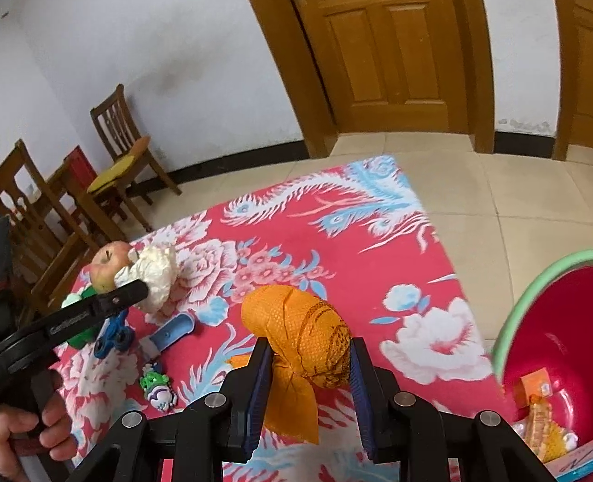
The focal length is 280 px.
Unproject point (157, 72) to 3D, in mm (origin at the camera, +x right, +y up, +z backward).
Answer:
(-829, 1025, -1335)

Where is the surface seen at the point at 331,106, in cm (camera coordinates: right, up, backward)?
(19.3, 79.8, -154.6)

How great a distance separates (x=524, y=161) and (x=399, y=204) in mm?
1306

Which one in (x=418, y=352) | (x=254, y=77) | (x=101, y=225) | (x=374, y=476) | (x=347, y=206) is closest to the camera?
(x=374, y=476)

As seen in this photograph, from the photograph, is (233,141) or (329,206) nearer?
(329,206)

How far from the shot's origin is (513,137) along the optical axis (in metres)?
1.004

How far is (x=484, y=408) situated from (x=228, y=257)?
253mm

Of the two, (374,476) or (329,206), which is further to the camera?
(329,206)

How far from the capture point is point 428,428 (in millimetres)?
56

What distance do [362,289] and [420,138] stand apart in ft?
4.788

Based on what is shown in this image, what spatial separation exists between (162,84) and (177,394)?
177.0 centimetres

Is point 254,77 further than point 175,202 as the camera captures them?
No

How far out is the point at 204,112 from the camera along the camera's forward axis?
1504 mm

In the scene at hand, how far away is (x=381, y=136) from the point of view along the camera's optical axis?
1.497 meters

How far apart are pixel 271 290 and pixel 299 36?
154.5 centimetres

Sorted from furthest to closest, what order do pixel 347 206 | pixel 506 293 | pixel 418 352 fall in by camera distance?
pixel 506 293 > pixel 347 206 > pixel 418 352

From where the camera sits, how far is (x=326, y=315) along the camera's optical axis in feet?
0.377

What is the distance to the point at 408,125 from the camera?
1426mm

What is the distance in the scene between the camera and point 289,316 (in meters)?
0.113

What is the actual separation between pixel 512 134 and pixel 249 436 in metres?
1.503

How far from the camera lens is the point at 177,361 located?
210mm

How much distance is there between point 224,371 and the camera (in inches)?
7.43

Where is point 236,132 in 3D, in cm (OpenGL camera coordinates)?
(-35.2, 63.8, -156.8)
